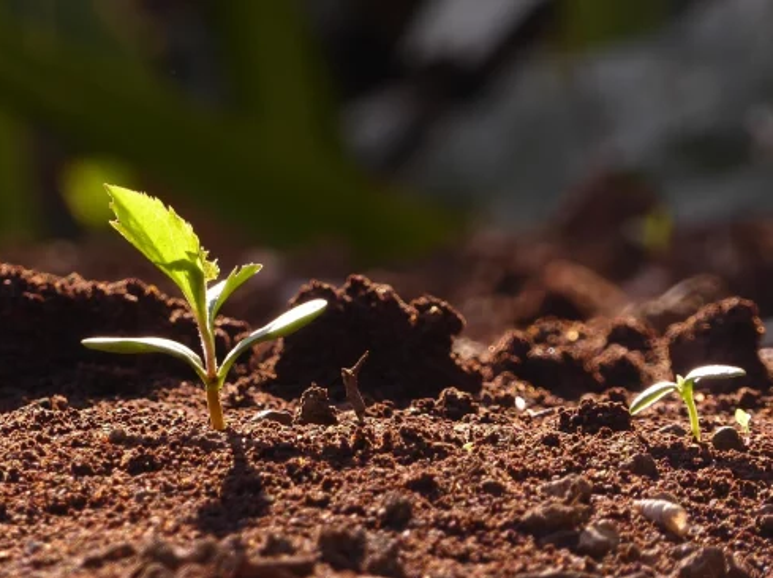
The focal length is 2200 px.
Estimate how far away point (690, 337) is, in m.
0.440
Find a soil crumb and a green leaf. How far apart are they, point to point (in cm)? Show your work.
Soil crumb: at (30, 326), depth ≈ 42.0 cm
Green leaf: at (165, 243), depth ≈ 36.5 cm
Difference in the image plane ≈ 3.2 cm
Depth difference = 42.0 - 36.5 = 5.5 cm
Distance = √(difference in the image plane² + depth difference²) = √(3.2² + 5.5²) = 6.4 cm
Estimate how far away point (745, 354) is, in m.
0.435
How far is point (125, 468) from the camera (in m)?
0.359
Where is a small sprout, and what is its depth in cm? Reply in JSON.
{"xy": [193, 286], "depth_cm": 36.5}
